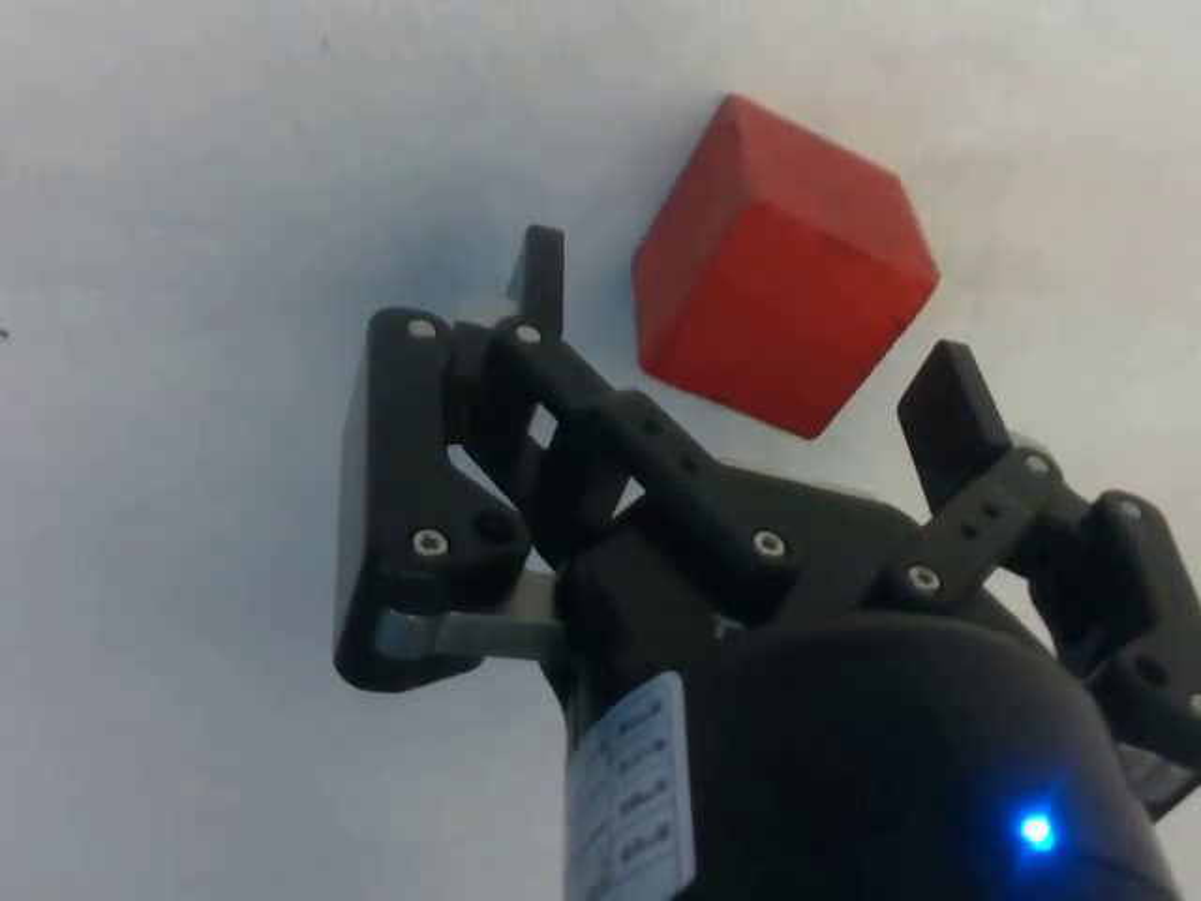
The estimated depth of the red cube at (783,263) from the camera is 23.7cm.
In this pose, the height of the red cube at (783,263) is 5.2cm.
